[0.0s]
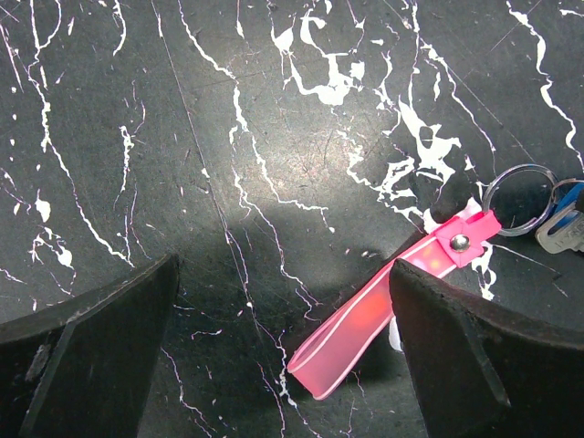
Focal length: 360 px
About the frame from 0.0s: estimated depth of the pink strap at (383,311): 14.6 centimetres
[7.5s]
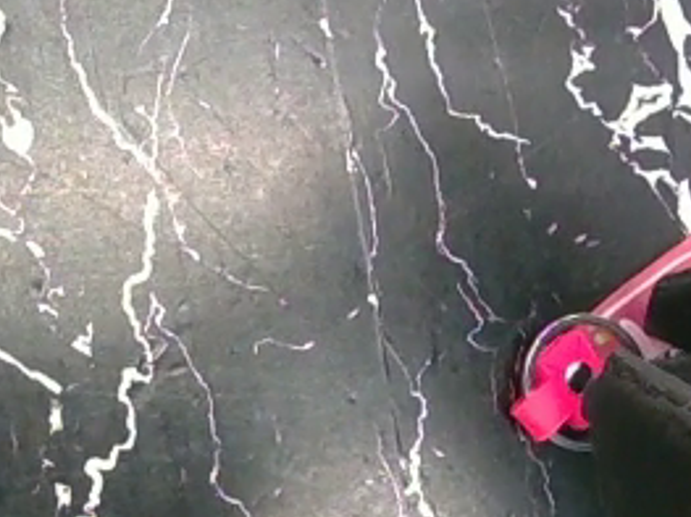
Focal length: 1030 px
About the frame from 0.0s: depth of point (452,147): 15.6 centimetres
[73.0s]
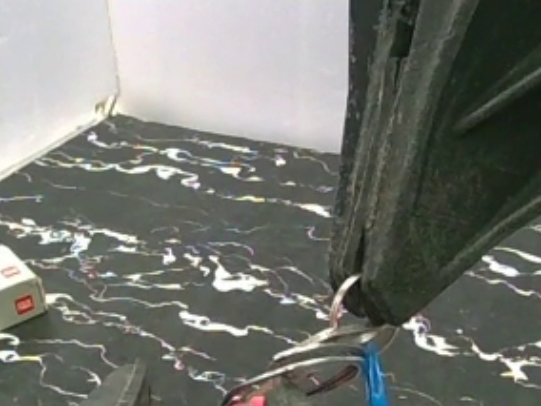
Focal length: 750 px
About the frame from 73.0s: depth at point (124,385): 13.1 centimetres
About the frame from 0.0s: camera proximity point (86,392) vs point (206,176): point (86,392)
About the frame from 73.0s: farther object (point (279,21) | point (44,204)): point (279,21)
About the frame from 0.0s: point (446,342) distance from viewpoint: 9.6 centimetres
